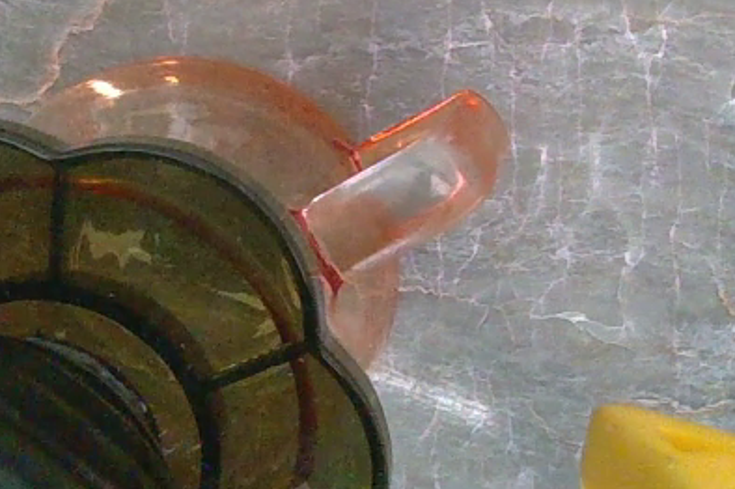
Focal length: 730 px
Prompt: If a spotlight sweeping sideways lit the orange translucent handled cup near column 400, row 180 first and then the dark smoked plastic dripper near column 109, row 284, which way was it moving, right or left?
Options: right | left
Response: left

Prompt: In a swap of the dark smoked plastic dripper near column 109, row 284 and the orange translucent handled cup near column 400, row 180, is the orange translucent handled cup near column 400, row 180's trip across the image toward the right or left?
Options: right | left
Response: left

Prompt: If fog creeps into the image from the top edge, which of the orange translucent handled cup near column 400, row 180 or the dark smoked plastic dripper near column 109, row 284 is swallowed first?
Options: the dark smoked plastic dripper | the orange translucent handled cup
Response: the orange translucent handled cup

